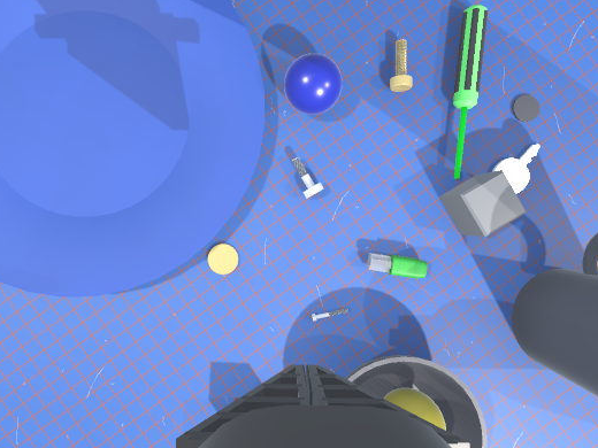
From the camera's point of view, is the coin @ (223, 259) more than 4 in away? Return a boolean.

true

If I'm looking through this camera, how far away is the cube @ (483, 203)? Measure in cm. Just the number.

23.6

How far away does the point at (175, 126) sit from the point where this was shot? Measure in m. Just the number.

0.247

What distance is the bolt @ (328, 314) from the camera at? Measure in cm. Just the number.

25.9

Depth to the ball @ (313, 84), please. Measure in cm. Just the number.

21.9

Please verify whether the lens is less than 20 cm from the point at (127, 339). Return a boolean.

false

